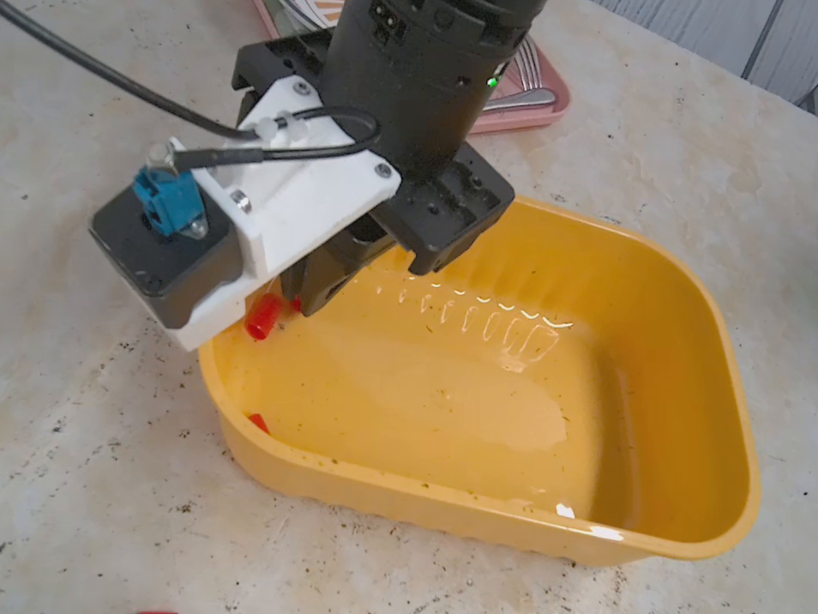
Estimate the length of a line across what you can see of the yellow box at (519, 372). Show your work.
Actual size ≈ 21.6 cm
Edge pixels: (283, 319), (749, 425)
Size in pixels = √((749 - 283)² + (425 - 319)²) = 478 px
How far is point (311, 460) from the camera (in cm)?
20.8
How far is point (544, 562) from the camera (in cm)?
27.1
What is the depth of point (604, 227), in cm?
29.3
